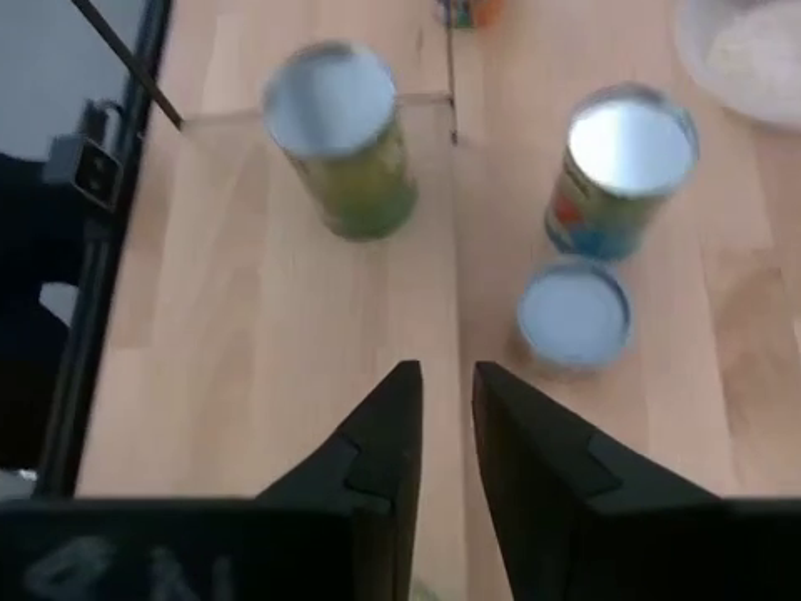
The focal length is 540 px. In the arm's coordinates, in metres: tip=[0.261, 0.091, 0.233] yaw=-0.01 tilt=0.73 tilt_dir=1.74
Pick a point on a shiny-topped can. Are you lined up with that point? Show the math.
Shiny-topped can: at (631, 152)
Where the gripper would land, going straight down: (483, 466)
Gap right in the image ≈ 0.088 m
Gap up in the image ≈ 0.152 m
Image right, in the arm's axes = (cos(yaw), sin(yaw)) = (cos(-0.01), sin(-0.01)) = (1.000, -0.010)
Image up, in the arm's axes = (-sin(yaw), cos(yaw)) = (0.010, 1.000)
Move = gap right · image right + gap up · image up = 0.088 · (1.000, -0.010) + 0.152 · (0.010, 1.000) = (0.090, 0.151) m
Target = tip + move = (0.261, 0.091) + (0.090, 0.151) = (0.351, 0.242) m
Length of the move = √(0.090² + 0.151²) = 0.176 m
Lined up (within 0.02 m)? 0.176 ≥ 0.02, so no
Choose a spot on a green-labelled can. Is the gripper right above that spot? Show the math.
Green-labelled can: at (331, 122)
Where the gripper would land, going straight down: (483, 466)
Gap right in the image ≈ -0.061 m
Gap up in the image ≈ 0.149 m
Image right, in the arm's axes = (cos(yaw), sin(yaw)) = (cos(-0.01), sin(-0.01)) = (1.000, -0.010)
Image up, in the arm's axes = (-sin(yaw), cos(yaw)) = (0.010, 1.000)
Move = gap right · image right + gap up · image up = -0.061 · (1.000, -0.010) + 0.149 · (0.010, 1.000) = (-0.060, 0.150) m
Target = tip + move = (0.261, 0.091) + (-0.060, 0.150) = (0.201, 0.241) m
Length of the move = √((-0.060)² + 0.150²) = 0.162 m
Lined up (within 0.02 m)? 0.162 ≥ 0.02, so no
